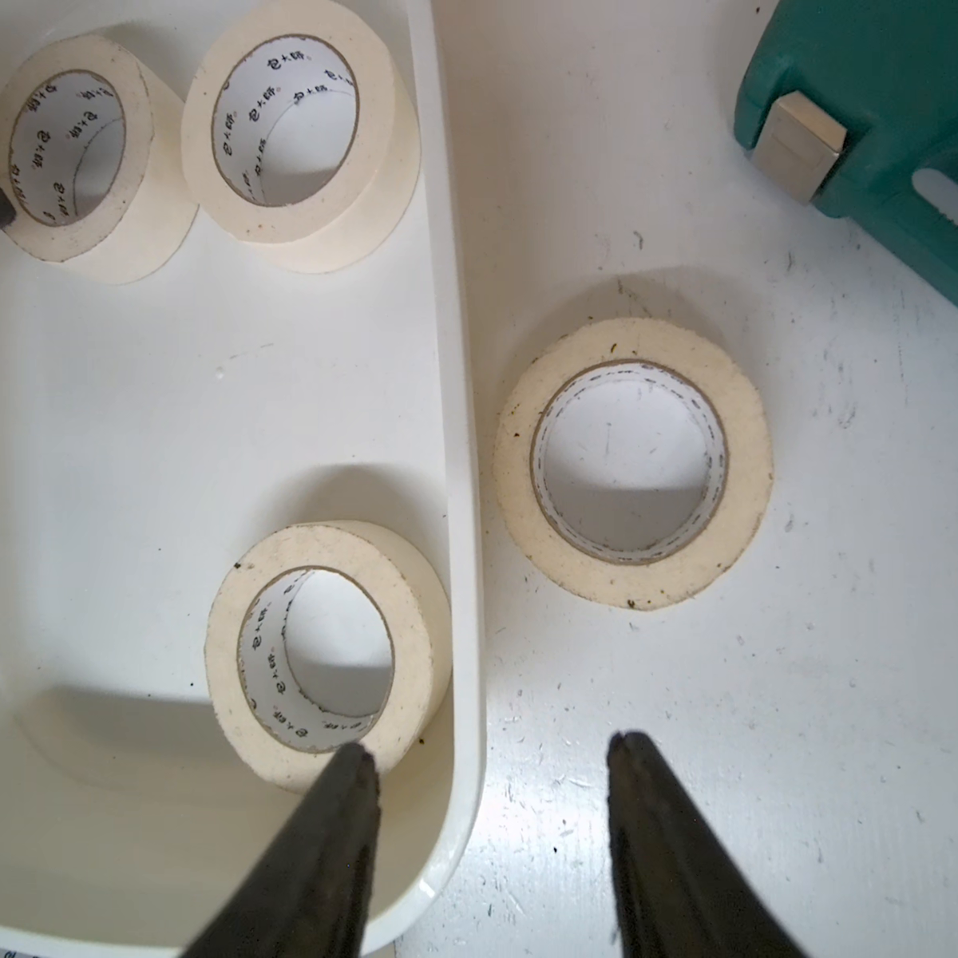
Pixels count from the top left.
| depth to the bench roll at (634,580) (centimeters) | 22 |
| the bench roll at (634,580) physical width (centimeters) | 11 |
